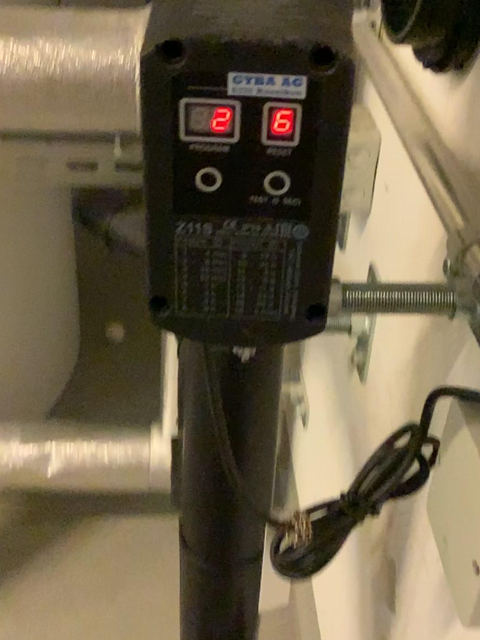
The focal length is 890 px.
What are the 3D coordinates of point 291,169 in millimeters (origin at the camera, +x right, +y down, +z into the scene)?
(18, -52, 309)

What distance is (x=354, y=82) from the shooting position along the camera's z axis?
82cm

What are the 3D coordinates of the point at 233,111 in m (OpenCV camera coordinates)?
(0.00, -0.07, 0.30)

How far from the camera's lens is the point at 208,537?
25.0 inches

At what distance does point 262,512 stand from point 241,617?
0.12m

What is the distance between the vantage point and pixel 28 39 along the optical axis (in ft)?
2.52

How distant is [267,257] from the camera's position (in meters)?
0.33

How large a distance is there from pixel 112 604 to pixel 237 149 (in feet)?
3.62

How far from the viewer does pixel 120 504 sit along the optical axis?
4.77 ft

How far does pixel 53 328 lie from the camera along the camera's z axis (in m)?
1.60

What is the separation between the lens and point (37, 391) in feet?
5.14

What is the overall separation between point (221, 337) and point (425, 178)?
0.97 ft

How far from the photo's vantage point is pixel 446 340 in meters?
0.59

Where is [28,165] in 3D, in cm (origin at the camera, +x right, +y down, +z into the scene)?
(-30, -22, 128)

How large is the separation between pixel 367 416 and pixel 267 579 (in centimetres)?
17

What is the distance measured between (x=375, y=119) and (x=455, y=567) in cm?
49

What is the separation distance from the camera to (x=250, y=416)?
0.55 m
